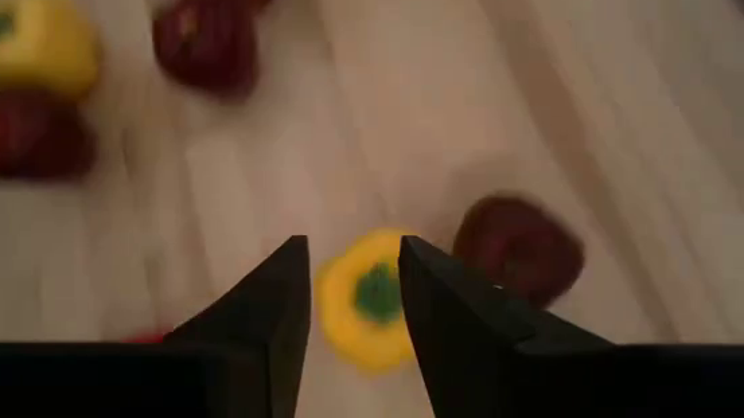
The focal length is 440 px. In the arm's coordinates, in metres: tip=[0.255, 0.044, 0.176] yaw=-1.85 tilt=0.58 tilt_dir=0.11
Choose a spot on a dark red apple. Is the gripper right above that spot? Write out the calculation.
Dark red apple: at (27, 136)
Spot straight below the gripper: (401, 254)
Gap right in the image ≈ -0.227 m
Gap up in the image ≈ 0.072 m
Image right, in the arm's axes = (cos(yaw), sin(yaw)) = (cos(-1.85), sin(-1.85)) = (-0.276, -0.961)
Image up, in the arm's axes = (-sin(yaw), cos(yaw)) = (0.961, -0.276)
Move = gap right · image right + gap up · image up = -0.227 · (-0.276, -0.961) + 0.072 · (0.961, -0.276) = (0.132, 0.198) m
Target = tip + move = (0.255, 0.044) + (0.132, 0.198) = (0.387, 0.242) m
Length of the move = √(0.132² + 0.198²) = 0.238 m
Lined up (within 0.02 m)? 0.238 ≥ 0.02, so no
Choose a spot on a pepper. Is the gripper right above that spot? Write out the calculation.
Pepper: at (34, 42)
Spot straight below the gripper: (401, 254)
Gap right in the image ≈ -0.239 m
Gap up in the image ≈ 0.142 m
Image right, in the arm's axes = (cos(yaw), sin(yaw)) = (cos(-1.85), sin(-1.85)) = (-0.276, -0.961)
Image up, in the arm's axes = (-sin(yaw), cos(yaw)) = (0.961, -0.276)
Move = gap right · image right + gap up · image up = -0.239 · (-0.276, -0.961) + 0.142 · (0.961, -0.276) = (0.202, 0.190) m
Target = tip + move = (0.255, 0.044) + (0.202, 0.190) = (0.457, 0.234) m
Length of the move = √(0.202² + 0.190²) = 0.277 m
Lined up (within 0.02 m)? 0.277 ≥ 0.02, so no
